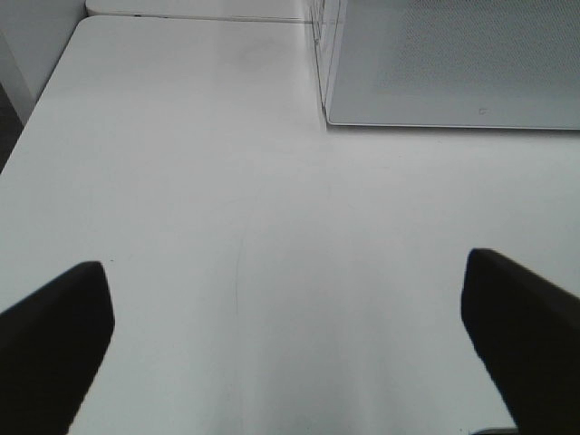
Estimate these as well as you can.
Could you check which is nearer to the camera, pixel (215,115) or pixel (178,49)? Pixel (215,115)
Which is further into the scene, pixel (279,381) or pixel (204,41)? Pixel (204,41)
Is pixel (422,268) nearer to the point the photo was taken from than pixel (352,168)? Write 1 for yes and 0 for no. 1
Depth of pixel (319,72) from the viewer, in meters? Approx. 0.576 metres
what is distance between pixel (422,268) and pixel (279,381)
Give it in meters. Approx. 0.168 metres
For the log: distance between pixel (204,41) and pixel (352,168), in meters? Approx. 0.315 metres
